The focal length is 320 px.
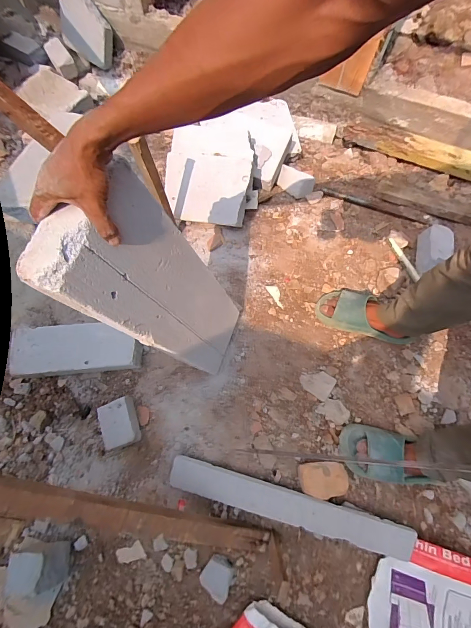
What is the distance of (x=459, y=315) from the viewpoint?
2.399 ft

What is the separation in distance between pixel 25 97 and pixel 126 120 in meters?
1.43

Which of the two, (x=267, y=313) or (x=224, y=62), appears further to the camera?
(x=267, y=313)

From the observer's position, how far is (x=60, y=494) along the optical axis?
53.9cm

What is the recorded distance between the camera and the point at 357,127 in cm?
124.7

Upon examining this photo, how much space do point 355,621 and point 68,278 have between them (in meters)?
0.96

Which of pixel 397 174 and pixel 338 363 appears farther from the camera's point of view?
pixel 397 174

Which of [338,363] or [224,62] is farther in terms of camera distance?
[338,363]

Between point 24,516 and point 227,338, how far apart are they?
1.850 ft

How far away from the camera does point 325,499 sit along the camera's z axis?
80.0cm

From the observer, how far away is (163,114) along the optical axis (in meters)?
0.31

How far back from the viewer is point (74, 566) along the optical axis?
781 mm

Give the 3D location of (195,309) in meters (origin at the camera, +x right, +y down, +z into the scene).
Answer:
(-0.086, -0.009, 0.692)

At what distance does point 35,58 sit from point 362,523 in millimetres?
2077

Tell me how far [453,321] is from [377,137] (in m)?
0.83

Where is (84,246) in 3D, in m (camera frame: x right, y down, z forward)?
(-0.187, -0.084, 0.404)

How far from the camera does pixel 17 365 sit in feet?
2.72

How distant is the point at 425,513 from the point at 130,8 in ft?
6.68

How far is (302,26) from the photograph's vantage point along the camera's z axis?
9.11 inches

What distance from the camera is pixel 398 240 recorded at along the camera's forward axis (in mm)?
1109

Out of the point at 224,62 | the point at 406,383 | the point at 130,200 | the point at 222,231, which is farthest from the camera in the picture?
the point at 222,231

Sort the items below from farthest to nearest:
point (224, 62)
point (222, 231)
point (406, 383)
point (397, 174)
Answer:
point (397, 174) > point (222, 231) > point (406, 383) > point (224, 62)

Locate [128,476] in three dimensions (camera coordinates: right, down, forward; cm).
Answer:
(-27.6, 42.0, 83.9)
